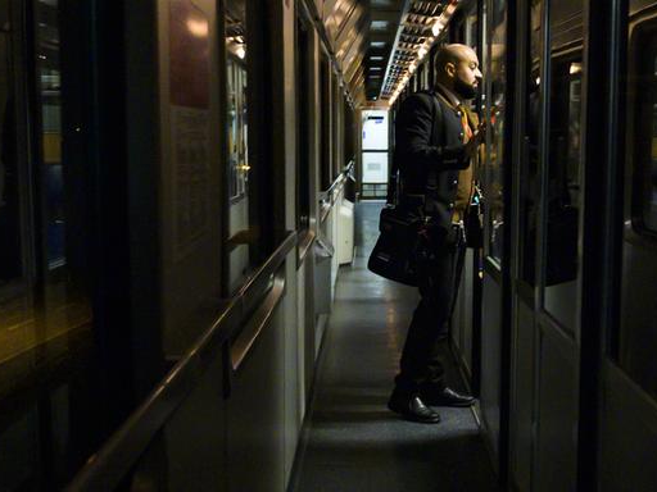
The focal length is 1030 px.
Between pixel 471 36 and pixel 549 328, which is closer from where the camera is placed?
pixel 549 328

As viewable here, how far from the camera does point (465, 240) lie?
448 centimetres

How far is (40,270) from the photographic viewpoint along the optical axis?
4.83 ft

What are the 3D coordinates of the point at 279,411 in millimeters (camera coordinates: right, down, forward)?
(-159, 539, 3372)

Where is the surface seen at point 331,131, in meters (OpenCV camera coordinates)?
(0.03, -0.91, 8.19)

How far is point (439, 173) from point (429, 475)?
1.33 metres

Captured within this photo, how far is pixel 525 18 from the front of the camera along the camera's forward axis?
311 centimetres

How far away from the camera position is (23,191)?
1.49m

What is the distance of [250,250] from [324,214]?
3.82 metres

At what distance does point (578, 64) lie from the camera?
245cm

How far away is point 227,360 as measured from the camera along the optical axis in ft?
7.22

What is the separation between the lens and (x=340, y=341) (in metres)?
6.65

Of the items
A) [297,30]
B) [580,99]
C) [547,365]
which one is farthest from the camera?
[297,30]

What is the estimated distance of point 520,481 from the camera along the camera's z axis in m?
3.29

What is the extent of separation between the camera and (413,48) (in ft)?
31.1

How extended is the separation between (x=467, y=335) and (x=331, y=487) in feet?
5.13

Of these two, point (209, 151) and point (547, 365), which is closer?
point (209, 151)

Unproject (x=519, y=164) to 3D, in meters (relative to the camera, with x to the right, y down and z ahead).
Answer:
(0.60, -0.26, 3.23)

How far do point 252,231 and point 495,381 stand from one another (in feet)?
4.20

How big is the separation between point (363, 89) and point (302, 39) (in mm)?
14121

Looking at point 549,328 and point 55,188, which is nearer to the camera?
point 55,188

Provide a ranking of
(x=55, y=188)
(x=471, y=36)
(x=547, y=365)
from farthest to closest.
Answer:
(x=471, y=36), (x=547, y=365), (x=55, y=188)

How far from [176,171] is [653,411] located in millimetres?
941
